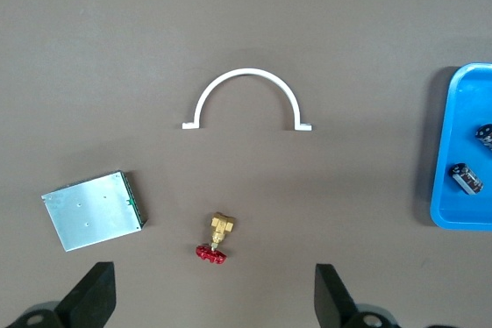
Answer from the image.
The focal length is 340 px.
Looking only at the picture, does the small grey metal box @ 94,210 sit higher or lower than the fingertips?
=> higher
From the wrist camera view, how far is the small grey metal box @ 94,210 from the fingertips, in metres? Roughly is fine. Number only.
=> 0.42
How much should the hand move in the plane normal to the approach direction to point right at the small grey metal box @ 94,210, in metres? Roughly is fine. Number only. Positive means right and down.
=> -0.21, 0.06
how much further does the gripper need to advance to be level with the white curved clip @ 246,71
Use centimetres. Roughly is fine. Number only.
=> 36
